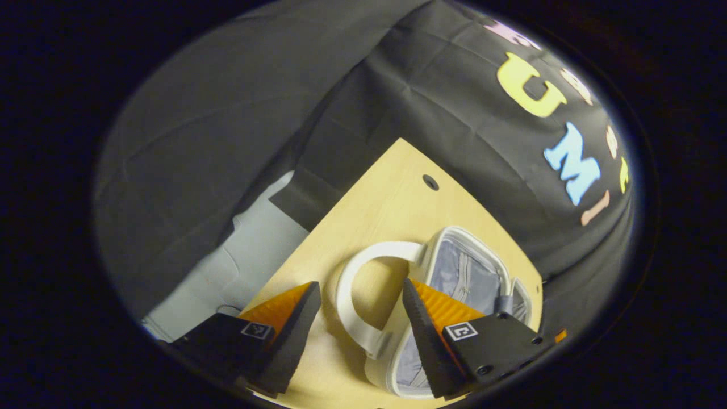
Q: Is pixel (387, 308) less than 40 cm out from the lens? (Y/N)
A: Y
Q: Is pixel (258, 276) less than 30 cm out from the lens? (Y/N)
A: N
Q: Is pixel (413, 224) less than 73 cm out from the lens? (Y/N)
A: Y
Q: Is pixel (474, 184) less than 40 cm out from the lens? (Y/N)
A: N
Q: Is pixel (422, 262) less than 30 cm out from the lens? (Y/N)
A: Y
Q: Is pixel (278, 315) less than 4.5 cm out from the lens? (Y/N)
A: N
